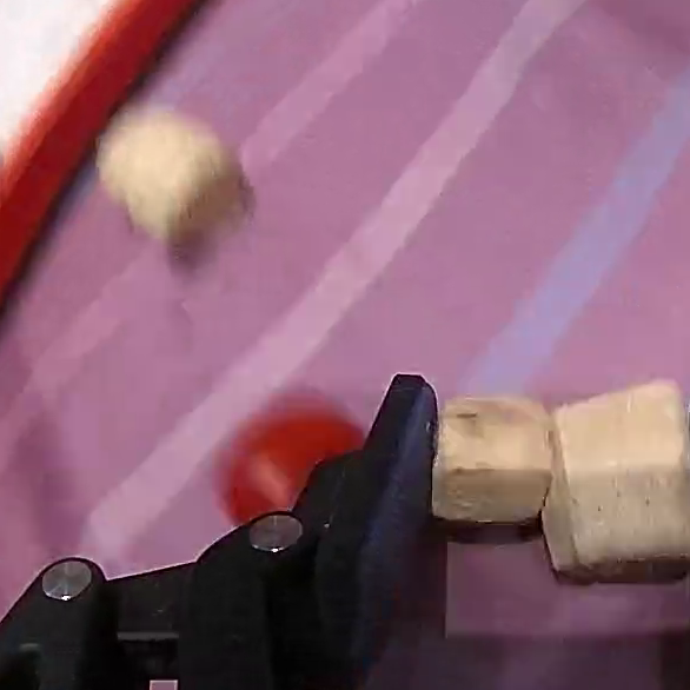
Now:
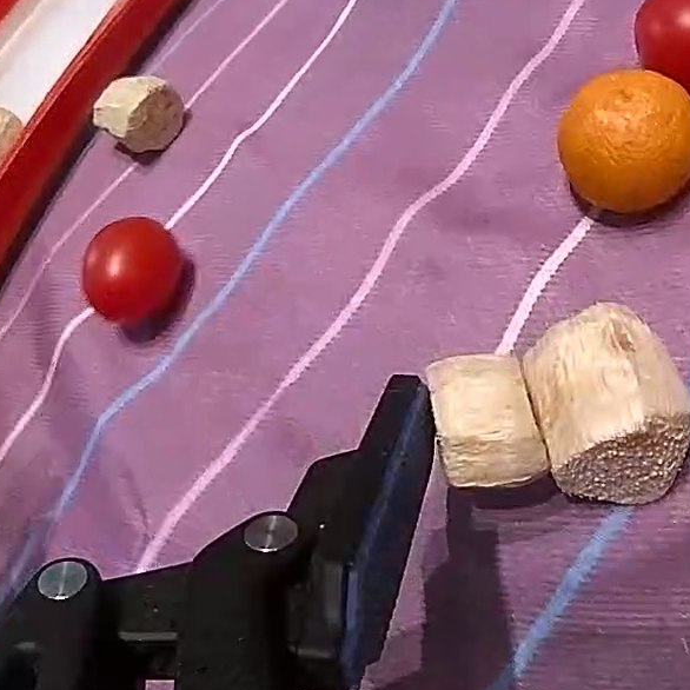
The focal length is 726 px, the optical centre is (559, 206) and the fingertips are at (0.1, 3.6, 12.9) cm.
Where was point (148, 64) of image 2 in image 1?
[174, 65]
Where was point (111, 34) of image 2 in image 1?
[132, 14]
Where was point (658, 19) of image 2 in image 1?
out of view
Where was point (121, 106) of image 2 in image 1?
[156, 176]
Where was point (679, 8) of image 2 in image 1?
out of view
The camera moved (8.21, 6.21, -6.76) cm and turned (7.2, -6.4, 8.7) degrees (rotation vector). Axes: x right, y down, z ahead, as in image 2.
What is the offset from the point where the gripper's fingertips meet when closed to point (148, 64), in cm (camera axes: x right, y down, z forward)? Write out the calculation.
Match in image 1: (174, 65)
Lens distortion: too large to triangulate
Estimated depth ≈ 27.9 cm
Right of the camera ≈ -18.1 cm
Down from the camera ≈ -6.3 cm
From the fingertips = (right, down, depth) − fingertips = (-18.1, -6.3, 27.9) − (0.1, 3.6, 12.9) = (-18.2, -9.9, 15.0) cm
Between the fingers? no
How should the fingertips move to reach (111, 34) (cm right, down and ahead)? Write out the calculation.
Match in image 1: (132, 14)
Lens distortion: too large to triangulate
Estimated depth ≈ 25.7 cm
Right of the camera ≈ -18.9 cm
Down from the camera ≈ -7.2 cm
From the fingertips = (right, down, depth) − fingertips = (-18.9, -7.2, 25.7) − (0.1, 3.6, 12.9) = (-19.0, -10.8, 12.8) cm
Between the fingers? no
